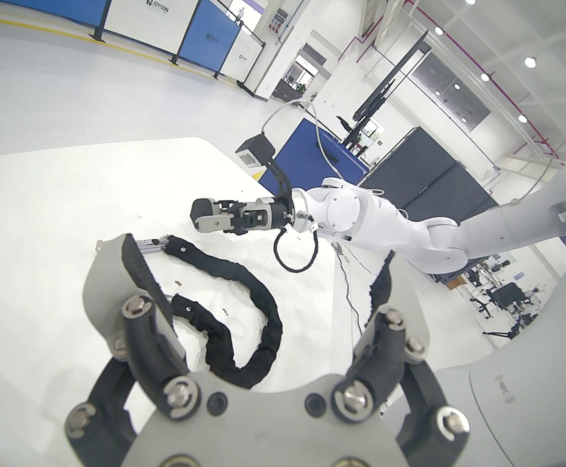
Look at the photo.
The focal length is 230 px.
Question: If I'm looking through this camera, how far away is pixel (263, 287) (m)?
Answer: roughly 0.398 metres

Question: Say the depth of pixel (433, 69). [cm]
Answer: roughly 496.7 centimetres

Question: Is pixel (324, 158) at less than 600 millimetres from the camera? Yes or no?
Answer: no

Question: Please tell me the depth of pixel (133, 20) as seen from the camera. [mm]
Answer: roughly 2594 millimetres

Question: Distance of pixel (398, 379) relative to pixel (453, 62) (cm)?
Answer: roughly 696.0 centimetres

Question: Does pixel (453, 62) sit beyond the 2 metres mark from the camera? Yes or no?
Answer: yes

